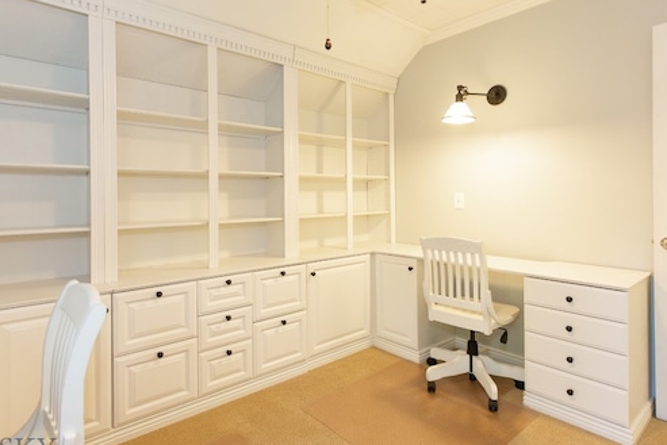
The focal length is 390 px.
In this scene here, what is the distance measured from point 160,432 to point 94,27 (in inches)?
87.2

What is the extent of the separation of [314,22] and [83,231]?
203 cm

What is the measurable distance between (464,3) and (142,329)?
304 cm

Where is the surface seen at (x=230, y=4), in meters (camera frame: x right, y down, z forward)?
(-0.64, -1.36, 2.36)

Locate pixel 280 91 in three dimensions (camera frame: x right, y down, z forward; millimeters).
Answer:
(-395, -979, 2858)

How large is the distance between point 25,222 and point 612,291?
3221 mm

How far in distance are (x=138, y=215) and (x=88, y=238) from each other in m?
0.32

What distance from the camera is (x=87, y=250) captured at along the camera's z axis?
2398mm

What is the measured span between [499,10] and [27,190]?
3365mm

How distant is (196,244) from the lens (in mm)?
2851

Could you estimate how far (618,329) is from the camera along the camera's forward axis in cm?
210

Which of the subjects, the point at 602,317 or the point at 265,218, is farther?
the point at 265,218

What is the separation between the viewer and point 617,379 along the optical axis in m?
2.12

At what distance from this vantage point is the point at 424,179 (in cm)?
350

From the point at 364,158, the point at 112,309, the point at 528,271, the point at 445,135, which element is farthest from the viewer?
the point at 364,158

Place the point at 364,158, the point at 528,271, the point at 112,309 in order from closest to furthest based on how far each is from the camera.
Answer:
the point at 112,309
the point at 528,271
the point at 364,158

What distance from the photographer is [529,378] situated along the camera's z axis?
8.06ft

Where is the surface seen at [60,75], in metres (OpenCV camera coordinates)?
(-1.63, -0.88, 2.25)

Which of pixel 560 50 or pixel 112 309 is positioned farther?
pixel 560 50

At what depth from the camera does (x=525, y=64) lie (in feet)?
9.27

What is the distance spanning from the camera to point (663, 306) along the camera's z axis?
7.52 ft

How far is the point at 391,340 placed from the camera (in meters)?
3.24
